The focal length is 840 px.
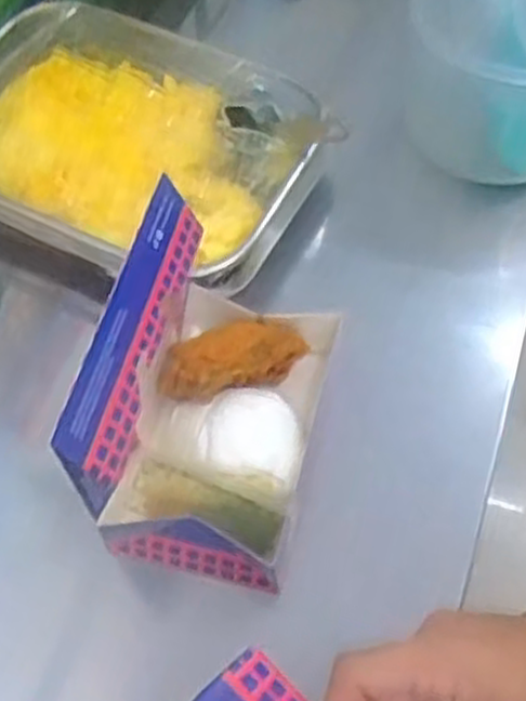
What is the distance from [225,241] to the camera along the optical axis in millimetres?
596

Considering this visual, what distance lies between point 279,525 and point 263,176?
26.7cm

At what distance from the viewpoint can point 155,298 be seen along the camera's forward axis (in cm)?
47.5

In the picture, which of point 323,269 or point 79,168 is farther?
point 323,269

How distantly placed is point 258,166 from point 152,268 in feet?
0.62

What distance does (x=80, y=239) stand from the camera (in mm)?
601

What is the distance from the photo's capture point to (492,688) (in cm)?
33.9

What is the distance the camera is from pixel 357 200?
28.52 inches

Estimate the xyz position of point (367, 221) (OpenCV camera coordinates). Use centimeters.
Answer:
(9.3, -11.5, 73.5)

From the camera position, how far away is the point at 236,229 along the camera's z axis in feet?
1.98

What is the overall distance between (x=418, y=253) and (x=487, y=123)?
15.2cm

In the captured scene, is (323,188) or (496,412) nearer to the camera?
(323,188)

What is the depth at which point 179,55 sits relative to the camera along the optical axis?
2.258ft

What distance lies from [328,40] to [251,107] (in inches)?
16.41

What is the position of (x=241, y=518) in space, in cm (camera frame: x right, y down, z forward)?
(-1.1, 9.7, 49.5)

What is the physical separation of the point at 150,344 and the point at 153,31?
0.34 m

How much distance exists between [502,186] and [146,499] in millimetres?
384

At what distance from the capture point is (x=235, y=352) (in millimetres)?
539

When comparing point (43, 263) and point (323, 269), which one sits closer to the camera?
point (43, 263)

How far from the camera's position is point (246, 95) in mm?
666

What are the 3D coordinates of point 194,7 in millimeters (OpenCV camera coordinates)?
(-92, -468, 1135)
